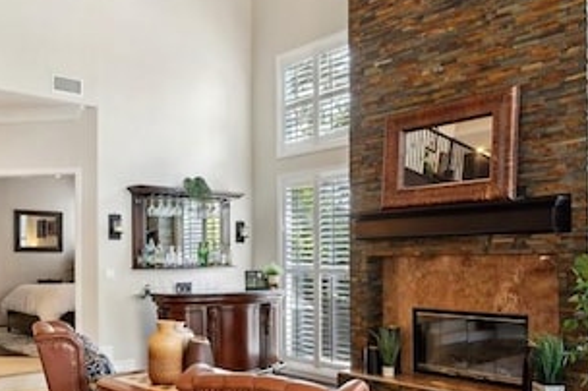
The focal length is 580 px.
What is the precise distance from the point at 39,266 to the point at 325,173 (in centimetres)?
600

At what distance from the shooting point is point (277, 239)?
303 inches

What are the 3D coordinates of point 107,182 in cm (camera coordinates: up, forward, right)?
(14, 659, -219)

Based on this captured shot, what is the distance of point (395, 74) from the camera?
20.7ft

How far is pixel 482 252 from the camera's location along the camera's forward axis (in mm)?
5462

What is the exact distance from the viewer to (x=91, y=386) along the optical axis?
343cm

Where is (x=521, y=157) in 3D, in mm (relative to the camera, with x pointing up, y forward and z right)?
(289, 5383, 1880)

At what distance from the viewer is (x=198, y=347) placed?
3.60m

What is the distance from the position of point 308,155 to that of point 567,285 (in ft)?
11.3

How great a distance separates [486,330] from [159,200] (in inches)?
152

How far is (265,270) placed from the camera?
7.02m

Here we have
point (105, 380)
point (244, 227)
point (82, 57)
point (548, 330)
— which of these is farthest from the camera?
point (244, 227)

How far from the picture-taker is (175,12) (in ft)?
24.9

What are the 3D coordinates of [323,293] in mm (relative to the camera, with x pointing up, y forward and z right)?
(-1199, 7119, 328)

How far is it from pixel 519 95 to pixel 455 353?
2428 mm

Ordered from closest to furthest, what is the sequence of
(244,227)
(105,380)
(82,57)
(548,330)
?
1. (105,380)
2. (548,330)
3. (82,57)
4. (244,227)

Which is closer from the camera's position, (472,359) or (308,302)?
(472,359)

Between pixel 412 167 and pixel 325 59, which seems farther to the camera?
pixel 325 59

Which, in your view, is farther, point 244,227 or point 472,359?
point 244,227

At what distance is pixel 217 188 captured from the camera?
772 centimetres

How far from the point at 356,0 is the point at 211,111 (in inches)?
89.5

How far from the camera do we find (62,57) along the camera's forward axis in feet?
20.6

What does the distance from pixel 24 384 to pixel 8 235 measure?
5.19 metres
